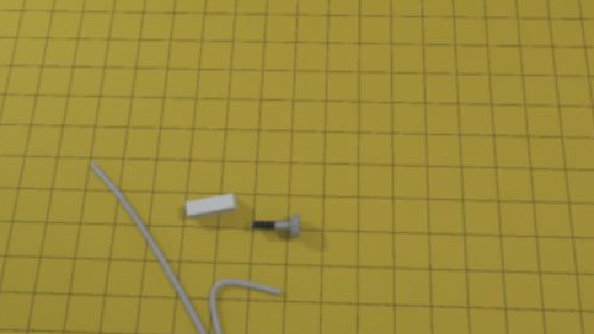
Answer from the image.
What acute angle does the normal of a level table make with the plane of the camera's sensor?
72°
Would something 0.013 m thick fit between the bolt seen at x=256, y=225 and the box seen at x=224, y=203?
yes
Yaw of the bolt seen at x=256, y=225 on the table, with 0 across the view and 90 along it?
2°
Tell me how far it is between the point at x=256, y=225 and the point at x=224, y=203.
0.041 m
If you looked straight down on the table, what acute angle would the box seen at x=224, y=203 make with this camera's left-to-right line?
10°
